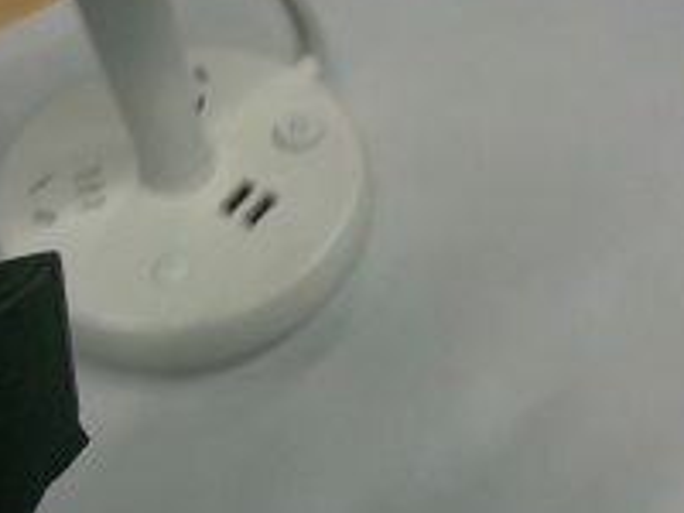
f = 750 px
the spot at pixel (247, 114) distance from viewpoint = 246 mm.
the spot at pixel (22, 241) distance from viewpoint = 220 mm.
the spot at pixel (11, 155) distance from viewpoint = 239 mm.
